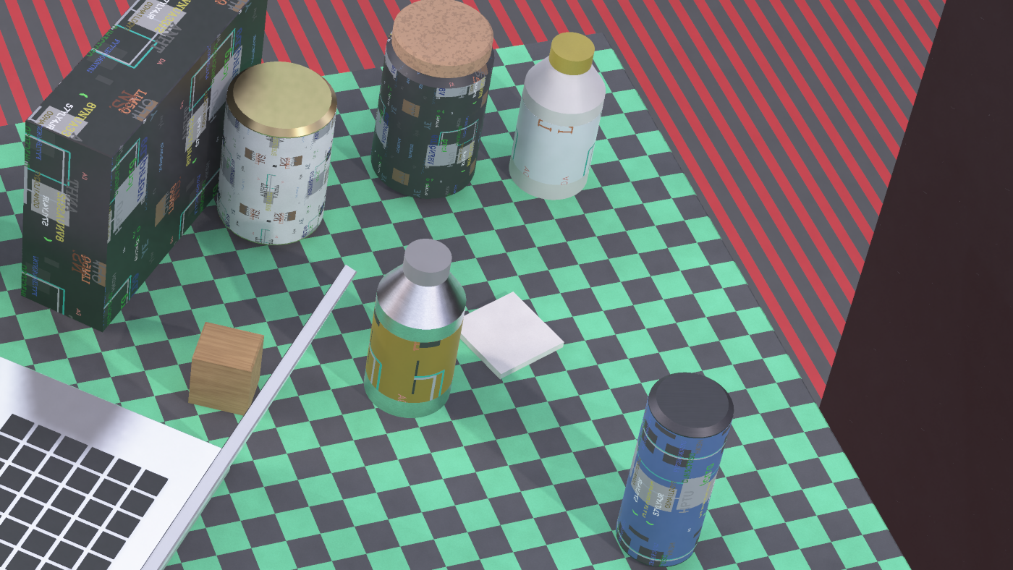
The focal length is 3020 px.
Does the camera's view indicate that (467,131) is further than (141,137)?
Yes

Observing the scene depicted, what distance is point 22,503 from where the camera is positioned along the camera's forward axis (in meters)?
1.87

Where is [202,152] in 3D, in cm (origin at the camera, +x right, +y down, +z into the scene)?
(-20.5, -8.9, 203.2)

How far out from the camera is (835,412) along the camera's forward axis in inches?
107.43

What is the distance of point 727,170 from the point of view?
11.735 ft

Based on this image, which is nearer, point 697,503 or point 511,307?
point 697,503

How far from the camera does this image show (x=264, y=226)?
2051 mm

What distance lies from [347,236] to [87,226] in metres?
0.22

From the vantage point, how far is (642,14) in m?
3.75

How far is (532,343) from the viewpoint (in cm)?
203.1

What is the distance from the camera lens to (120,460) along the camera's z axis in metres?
1.90

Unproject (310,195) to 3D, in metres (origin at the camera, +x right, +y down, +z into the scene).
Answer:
(-0.133, -0.061, 2.044)

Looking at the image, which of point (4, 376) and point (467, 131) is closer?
point (4, 376)

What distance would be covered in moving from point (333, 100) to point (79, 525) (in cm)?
34.7

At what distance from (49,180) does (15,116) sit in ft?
5.22

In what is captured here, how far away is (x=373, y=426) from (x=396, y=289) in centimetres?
10.4

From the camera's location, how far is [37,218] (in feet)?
6.39
